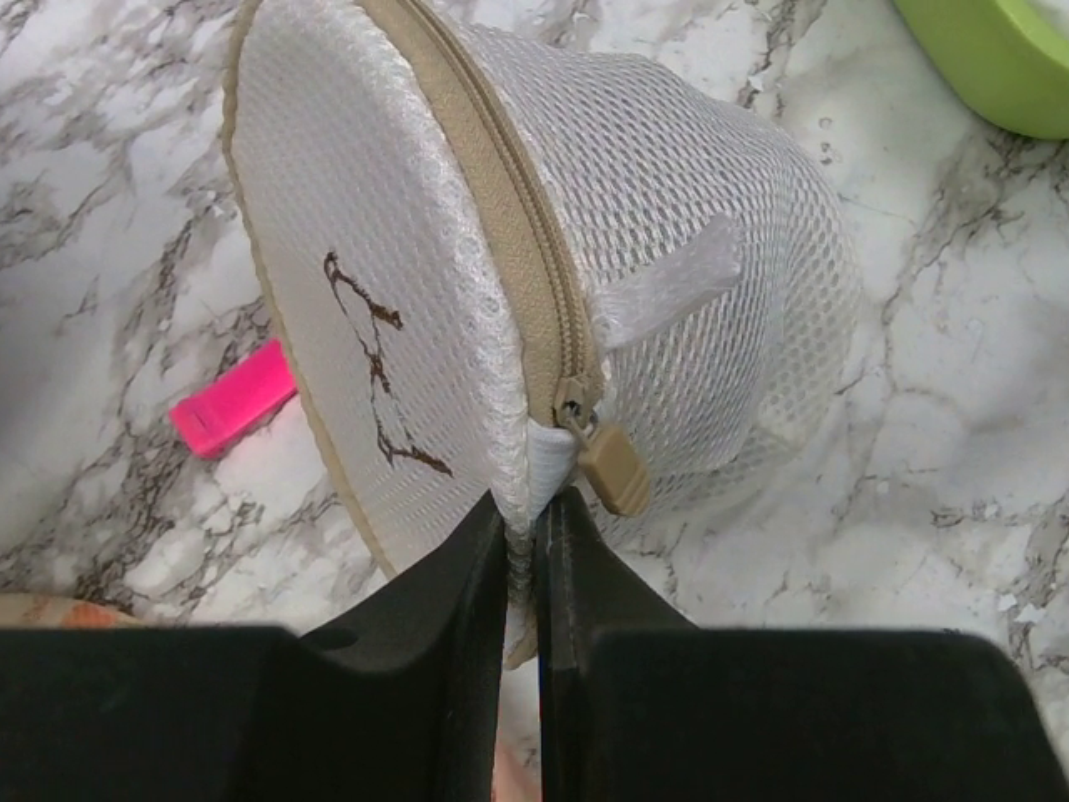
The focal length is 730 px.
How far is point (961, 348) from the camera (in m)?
0.313
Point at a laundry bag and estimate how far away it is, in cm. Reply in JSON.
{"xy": [553, 266], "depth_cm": 11.5}
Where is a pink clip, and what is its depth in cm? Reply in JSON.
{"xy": [214, 416], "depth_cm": 31.5}
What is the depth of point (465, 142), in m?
0.113
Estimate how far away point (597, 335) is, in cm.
12.0
